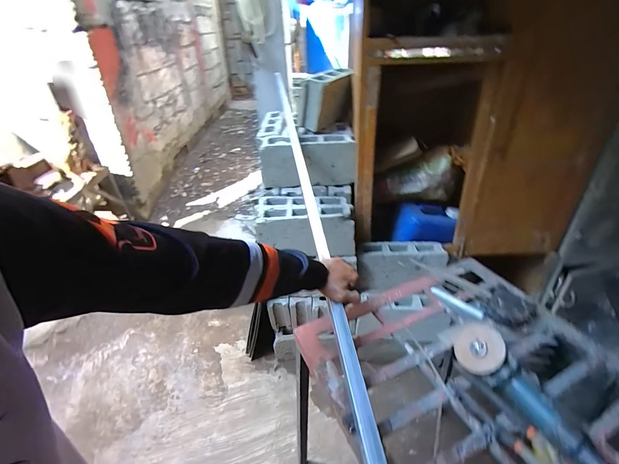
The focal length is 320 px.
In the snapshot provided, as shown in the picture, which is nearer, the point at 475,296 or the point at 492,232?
the point at 475,296

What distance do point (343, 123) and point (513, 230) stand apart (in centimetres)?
93.7

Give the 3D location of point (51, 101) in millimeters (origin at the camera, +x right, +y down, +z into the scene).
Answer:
(-1573, -795, 2041)

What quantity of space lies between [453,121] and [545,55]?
0.35 metres

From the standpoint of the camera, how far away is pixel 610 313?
1539 millimetres

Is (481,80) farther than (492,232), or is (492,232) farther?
(492,232)

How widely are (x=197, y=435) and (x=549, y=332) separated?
54.92 inches

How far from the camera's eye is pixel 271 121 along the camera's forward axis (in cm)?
163.1

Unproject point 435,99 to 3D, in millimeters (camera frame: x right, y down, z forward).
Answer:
(498, -518, 1264)

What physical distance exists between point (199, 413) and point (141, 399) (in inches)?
12.01

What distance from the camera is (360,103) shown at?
1304mm

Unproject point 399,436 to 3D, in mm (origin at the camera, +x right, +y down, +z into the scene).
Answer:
(145, 329, 494)

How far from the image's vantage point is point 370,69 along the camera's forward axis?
1140mm

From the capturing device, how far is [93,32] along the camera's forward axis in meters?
2.19

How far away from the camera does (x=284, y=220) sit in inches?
50.71

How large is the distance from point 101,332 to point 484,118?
7.413ft

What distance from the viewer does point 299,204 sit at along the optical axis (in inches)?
54.26

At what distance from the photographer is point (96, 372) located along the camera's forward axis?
1663 millimetres

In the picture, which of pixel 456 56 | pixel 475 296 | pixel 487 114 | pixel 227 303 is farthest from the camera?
pixel 487 114

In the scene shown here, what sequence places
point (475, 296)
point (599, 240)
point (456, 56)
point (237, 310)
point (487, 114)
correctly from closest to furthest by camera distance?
point (475, 296) → point (456, 56) → point (487, 114) → point (599, 240) → point (237, 310)

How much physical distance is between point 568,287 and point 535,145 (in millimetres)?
729

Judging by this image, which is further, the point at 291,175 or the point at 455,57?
the point at 291,175

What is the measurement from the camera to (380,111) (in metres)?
1.34
